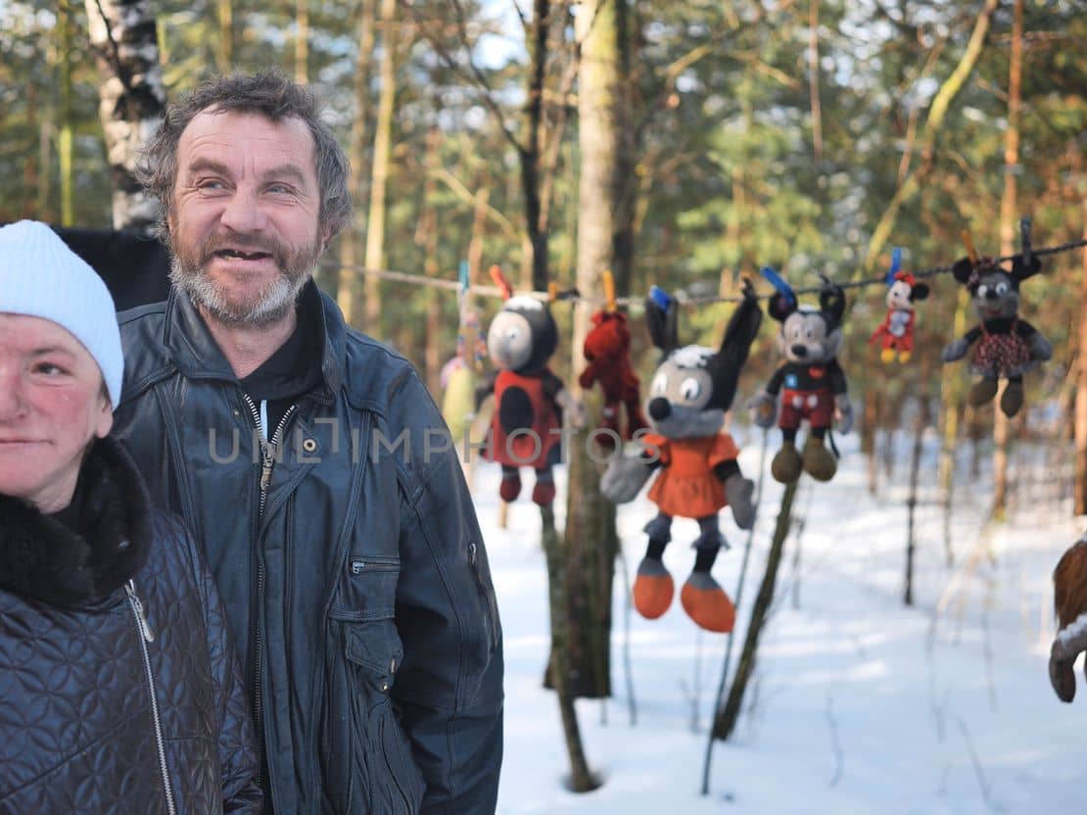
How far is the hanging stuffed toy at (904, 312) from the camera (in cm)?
280.1
